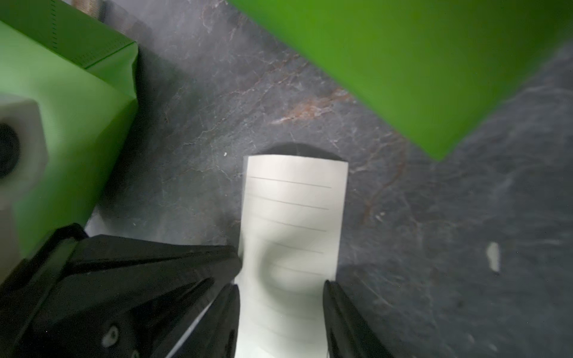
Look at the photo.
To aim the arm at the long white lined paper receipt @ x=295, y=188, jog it 0.7 cm right and 3.3 cm up.
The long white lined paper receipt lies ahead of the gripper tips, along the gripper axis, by 3.6 cm.
